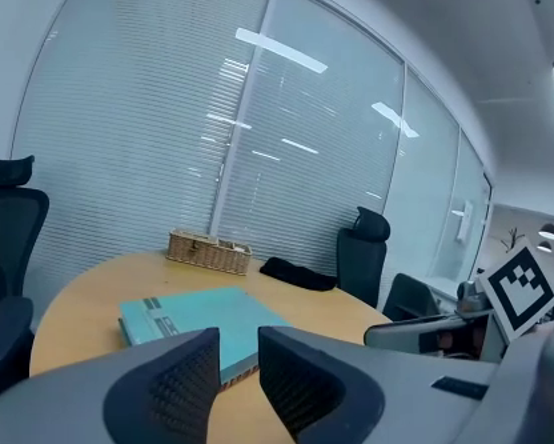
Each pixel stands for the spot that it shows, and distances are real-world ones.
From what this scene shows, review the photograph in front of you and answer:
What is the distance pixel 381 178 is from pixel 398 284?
0.730 m

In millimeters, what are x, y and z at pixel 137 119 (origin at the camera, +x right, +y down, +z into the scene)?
(-551, -437, 653)

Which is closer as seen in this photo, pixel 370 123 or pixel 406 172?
pixel 370 123

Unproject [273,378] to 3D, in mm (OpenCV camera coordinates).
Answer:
(1, 83, 91)

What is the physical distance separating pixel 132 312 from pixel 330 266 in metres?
1.149

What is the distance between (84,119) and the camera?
1.792 feet

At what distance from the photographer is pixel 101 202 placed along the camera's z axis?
64.2cm

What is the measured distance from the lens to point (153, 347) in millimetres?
69

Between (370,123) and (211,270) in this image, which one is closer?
(211,270)

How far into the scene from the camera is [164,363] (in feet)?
0.196

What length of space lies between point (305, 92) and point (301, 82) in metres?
0.059

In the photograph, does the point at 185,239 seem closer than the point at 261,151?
Yes

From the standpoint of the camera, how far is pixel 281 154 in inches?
37.79

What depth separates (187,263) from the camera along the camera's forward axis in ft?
2.076

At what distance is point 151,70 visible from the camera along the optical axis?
63.2cm

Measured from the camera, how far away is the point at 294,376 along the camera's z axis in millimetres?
77

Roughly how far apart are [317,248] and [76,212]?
122.4cm

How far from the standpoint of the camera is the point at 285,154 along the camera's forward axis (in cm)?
96.8

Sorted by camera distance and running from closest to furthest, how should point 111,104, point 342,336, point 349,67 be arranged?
point 342,336 < point 111,104 < point 349,67

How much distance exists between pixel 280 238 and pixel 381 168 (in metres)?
0.819

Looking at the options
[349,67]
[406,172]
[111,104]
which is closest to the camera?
[111,104]

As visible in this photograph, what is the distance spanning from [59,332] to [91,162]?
2.419 ft

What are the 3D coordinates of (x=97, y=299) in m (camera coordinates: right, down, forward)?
(-0.356, 0.158, 0.289)
